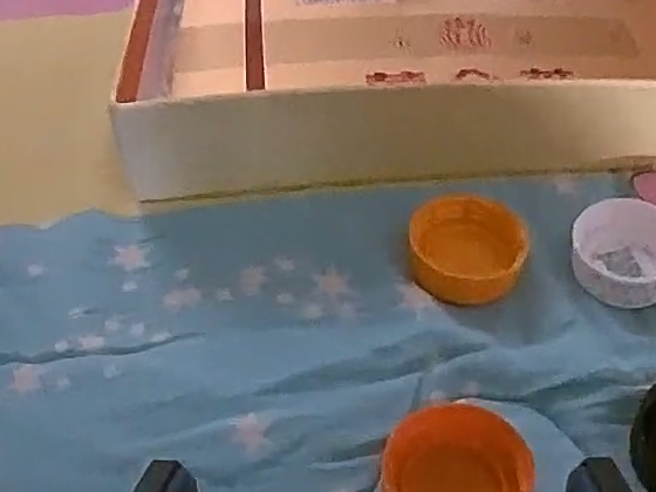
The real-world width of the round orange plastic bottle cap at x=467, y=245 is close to 3.0 cm.
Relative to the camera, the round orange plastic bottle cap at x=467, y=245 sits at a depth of 18.4 cm.
